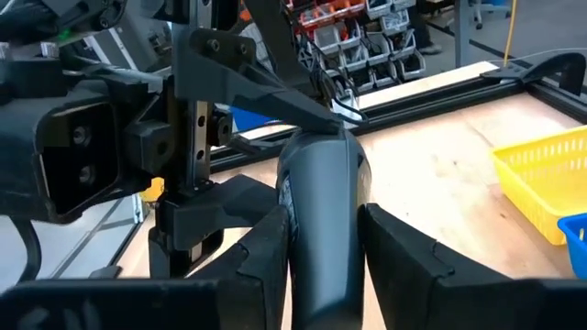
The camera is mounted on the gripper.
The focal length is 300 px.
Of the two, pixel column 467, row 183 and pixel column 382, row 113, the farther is pixel column 382, row 113.
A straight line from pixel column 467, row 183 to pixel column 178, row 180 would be 34.6 cm long.
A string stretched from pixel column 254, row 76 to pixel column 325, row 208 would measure 7.0 cm.
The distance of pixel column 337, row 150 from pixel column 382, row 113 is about 46.5 cm.
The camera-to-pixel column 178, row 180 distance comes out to 15.7 cm.
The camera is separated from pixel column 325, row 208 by 9.6 cm.
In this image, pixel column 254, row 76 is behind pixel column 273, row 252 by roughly 6.2 cm.
